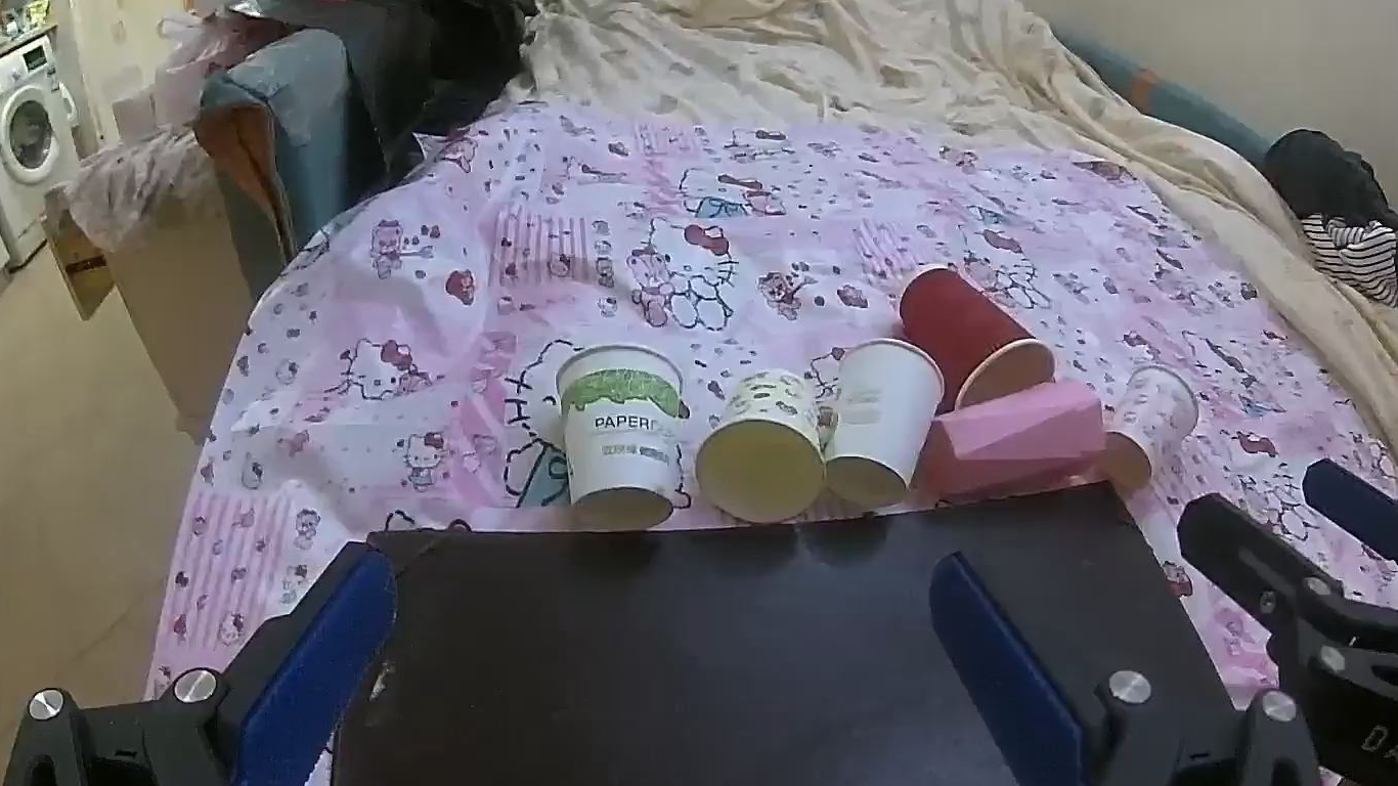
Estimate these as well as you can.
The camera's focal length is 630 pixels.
From the middle of the image, which direction, left or right, should a sideways sweep go so that it meets the red cup seen at (990, 357) on its way to the border? Answer: Right
Suppose two grippers wait at opposite side edges of the image. Which one, left or right, has the shorter reach to the red cup seen at (990, 357)? Answer: Right
